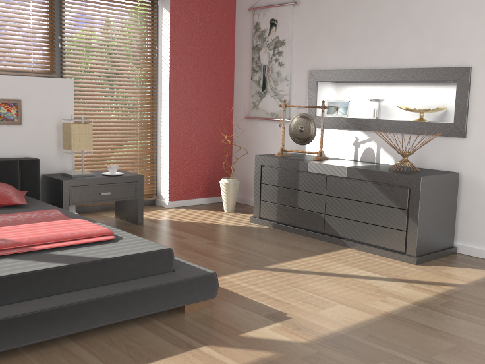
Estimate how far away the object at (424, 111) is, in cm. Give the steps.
Edge pixels: (397, 107), (446, 108)
Physical span ≈ 38.9 cm
Span in the image = sqrt((446 - 397)^2 + (108 - 107)^2) = 49 px
Focal length ≈ 580 px
Depth = focal length * physical span / span in the image = 580 * 38.9 / 49 = 460.4 cm
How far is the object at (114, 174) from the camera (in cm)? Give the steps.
Edge pixels: (101, 173), (123, 173)
Physical span ≈ 18.4 cm
Span in the image = 123 - 101 = 22 px
Depth = focal length * physical span / span in the image = 580 * 18.4 / 22 = 485.1 cm
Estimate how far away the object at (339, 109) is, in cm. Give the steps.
Edge pixels: (327, 109), (348, 109)
Physical span ≈ 19.2 cm
Span in the image = 348 - 327 = 21 px
Depth = focal length * physical span / span in the image = 580 * 19.2 / 21 = 530.3 cm
